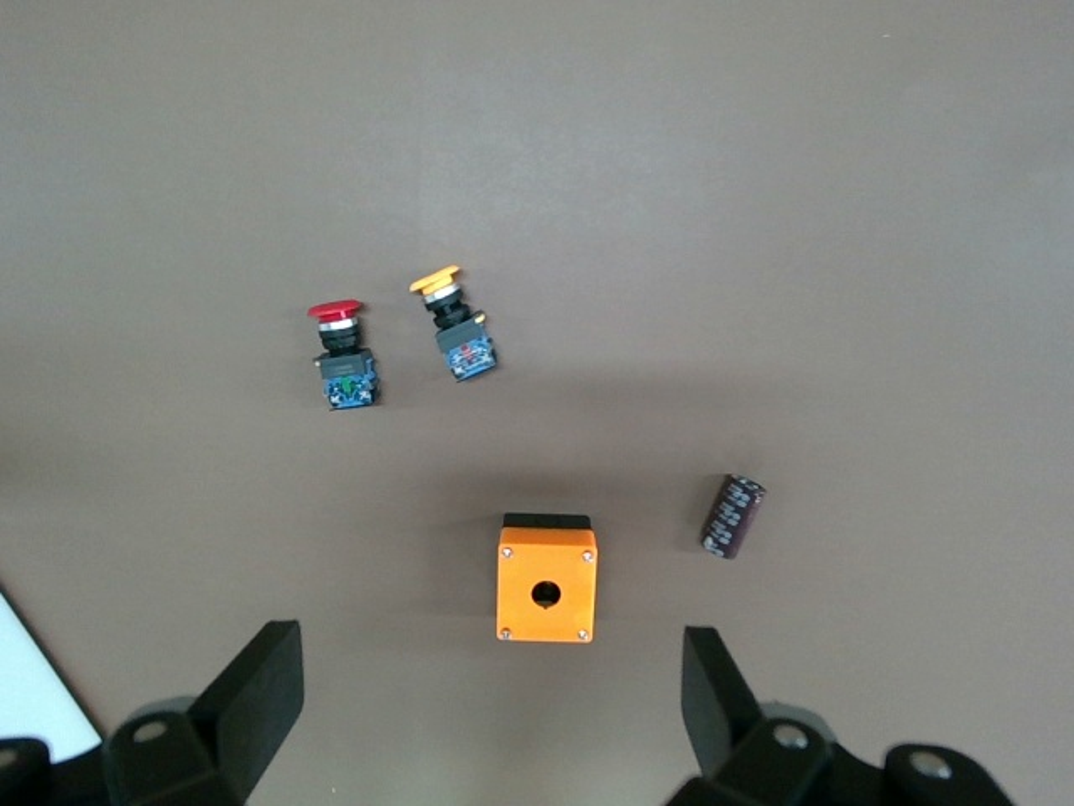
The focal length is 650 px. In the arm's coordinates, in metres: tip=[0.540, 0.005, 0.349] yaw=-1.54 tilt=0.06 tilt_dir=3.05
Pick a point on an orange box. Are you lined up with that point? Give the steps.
Orange box: at (546, 586)
Where the gripper would land: (526, 400)
Offset right in the picture: about 0.014 m
Offset up in the picture: about -0.136 m
Picture right, in the arm's axes = (cos(yaw), sin(yaw)) = (cos(-1.54), sin(-1.54)) = (0.031, -1.000)
Picture up, in the arm's axes = (-sin(yaw), cos(yaw)) = (1.000, 0.031)
Move = offset right * picture right + offset up * picture up = 0.014 * (0.031, -1.000) + (-0.136) * (1.000, 0.031) = (-0.136, -0.018) m
New position = tip + move = (0.540, 0.005) + (-0.136, -0.018) = (0.404, -0.013) m
Distance to move = sqrt((-0.136)^2 + (-0.018)^2) = 0.137 m
Lined up (within 0.02 m)? 0.137 >= 0.02, so no
